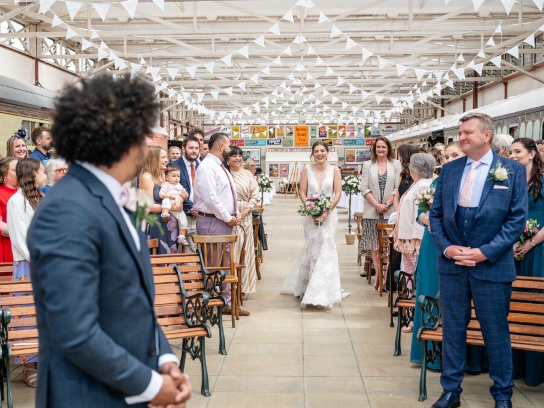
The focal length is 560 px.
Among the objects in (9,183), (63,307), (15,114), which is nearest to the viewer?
(63,307)

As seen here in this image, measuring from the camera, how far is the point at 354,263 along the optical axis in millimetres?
9259

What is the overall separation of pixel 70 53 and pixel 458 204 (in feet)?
60.7

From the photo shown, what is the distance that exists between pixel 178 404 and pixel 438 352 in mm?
2768

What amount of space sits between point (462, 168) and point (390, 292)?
2.49 m

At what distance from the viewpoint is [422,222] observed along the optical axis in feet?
14.3

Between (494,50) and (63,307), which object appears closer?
(63,307)

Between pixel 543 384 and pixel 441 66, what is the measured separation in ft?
61.5

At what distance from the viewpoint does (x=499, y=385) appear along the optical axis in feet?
11.2

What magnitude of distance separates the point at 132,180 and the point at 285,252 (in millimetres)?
9014

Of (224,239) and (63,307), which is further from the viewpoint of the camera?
(224,239)

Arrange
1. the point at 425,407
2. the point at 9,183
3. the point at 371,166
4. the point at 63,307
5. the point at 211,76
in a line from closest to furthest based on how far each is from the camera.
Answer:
1. the point at 63,307
2. the point at 425,407
3. the point at 9,183
4. the point at 371,166
5. the point at 211,76

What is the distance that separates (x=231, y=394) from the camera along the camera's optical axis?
3.84 meters

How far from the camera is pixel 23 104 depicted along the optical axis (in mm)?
9139

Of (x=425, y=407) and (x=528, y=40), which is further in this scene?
(x=528, y=40)

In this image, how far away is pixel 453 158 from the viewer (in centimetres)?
520

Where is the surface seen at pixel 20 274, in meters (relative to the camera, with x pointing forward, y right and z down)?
(4.07, -1.85, 0.52)

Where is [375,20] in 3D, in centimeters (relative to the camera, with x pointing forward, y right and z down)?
(1442, 267, -476)

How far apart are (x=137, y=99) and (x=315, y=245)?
16.3 ft

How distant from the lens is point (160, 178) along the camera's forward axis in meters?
6.02

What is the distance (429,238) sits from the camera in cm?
427

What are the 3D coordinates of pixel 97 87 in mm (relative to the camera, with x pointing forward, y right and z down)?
(1436, -453, -301)

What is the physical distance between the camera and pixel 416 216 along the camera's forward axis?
16.8 feet
